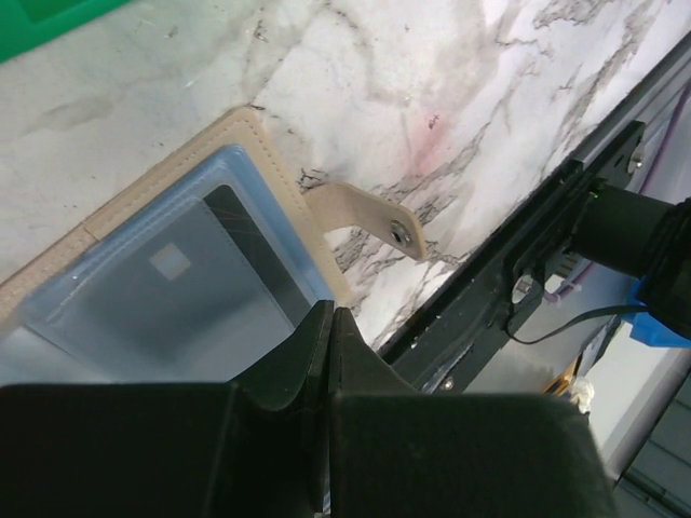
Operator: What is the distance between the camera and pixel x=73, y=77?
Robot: 3.9 in
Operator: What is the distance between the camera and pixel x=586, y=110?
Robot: 11.7 in
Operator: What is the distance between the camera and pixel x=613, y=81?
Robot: 12.0 in
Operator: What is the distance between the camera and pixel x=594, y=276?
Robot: 19.6 in
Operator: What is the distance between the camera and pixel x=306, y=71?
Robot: 5.5 in
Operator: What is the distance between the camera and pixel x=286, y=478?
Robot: 2.4 in
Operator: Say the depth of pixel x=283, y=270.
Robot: 6.2 in
